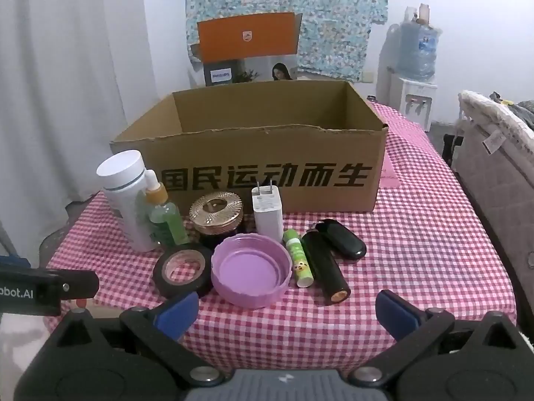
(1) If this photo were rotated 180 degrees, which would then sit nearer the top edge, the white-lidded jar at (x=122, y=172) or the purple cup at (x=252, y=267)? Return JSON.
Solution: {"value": "the purple cup"}
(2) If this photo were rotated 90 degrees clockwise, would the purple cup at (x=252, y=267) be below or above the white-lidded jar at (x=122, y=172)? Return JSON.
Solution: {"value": "below"}
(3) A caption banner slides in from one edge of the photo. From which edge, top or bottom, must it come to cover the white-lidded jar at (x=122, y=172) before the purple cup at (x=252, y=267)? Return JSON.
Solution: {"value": "top"}
